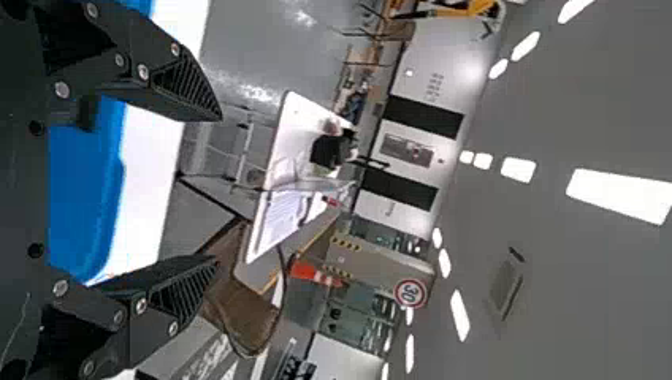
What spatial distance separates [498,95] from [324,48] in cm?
518.5

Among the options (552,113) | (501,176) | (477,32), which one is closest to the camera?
(552,113)

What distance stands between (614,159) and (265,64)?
2.858 m

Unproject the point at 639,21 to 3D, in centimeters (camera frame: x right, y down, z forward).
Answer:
(269.1, -148.9, 303.1)

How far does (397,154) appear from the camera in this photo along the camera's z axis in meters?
9.412

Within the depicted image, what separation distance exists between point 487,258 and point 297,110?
452.7cm

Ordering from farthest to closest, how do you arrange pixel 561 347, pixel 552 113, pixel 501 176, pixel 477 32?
pixel 477 32 → pixel 501 176 → pixel 552 113 → pixel 561 347

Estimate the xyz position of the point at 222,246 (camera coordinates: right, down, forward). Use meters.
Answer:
(-0.533, 0.271, 1.599)

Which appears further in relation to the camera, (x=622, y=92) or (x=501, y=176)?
(x=501, y=176)

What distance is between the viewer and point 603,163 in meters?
2.884

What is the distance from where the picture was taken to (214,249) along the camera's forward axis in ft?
4.982

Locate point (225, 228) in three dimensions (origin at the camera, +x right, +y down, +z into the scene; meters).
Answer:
(-0.522, 0.191, 1.612)

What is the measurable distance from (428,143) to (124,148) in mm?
9348

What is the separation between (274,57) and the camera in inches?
100.76

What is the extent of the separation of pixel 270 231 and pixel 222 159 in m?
1.154

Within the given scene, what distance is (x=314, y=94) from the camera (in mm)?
3632

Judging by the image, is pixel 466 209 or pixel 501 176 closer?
pixel 501 176

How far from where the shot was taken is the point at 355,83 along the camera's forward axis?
16.633 feet

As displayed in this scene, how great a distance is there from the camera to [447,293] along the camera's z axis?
6319 millimetres

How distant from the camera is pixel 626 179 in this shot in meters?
2.530

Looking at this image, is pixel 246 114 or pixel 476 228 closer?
pixel 246 114

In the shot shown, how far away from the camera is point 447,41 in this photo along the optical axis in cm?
892.9

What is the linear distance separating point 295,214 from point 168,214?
2.865 ft
